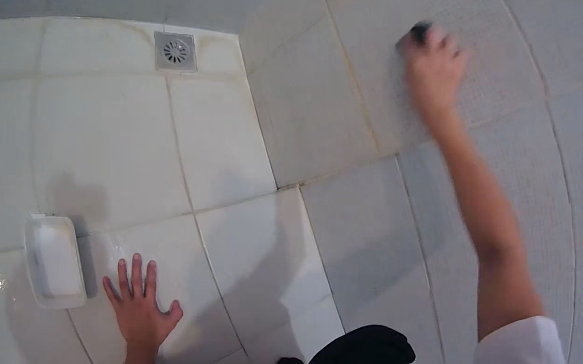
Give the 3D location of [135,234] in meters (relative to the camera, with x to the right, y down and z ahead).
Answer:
(-0.281, 0.101, 0.453)

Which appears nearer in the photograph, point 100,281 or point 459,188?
point 459,188

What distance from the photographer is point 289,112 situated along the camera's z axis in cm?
61.4

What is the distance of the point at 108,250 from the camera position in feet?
1.344

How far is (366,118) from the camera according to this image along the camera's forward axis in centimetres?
48.7

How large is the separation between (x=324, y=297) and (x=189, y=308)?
357mm

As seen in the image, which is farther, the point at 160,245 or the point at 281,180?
the point at 281,180

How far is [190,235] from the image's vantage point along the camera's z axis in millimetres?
527

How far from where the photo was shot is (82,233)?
386 millimetres

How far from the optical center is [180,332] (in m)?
0.434

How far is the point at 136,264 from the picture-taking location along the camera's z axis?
0.434 m

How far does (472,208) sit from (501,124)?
0.182 m

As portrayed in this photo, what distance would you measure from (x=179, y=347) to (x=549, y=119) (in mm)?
739

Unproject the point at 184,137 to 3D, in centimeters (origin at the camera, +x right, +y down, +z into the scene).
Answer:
(-22.4, -8.8, 55.7)

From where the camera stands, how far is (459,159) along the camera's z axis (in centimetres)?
32.3

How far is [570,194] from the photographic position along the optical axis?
11.55 inches

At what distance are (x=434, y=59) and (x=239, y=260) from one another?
519mm

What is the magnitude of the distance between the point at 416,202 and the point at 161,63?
62.3 cm

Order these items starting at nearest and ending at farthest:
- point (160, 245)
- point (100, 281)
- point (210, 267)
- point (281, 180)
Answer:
point (100, 281), point (160, 245), point (210, 267), point (281, 180)

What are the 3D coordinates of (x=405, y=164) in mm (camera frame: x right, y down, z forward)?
(221, -32, 523)

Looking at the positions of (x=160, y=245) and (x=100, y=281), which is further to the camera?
(x=160, y=245)

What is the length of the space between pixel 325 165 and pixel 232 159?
206 millimetres

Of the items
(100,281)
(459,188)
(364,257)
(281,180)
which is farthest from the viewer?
(281,180)
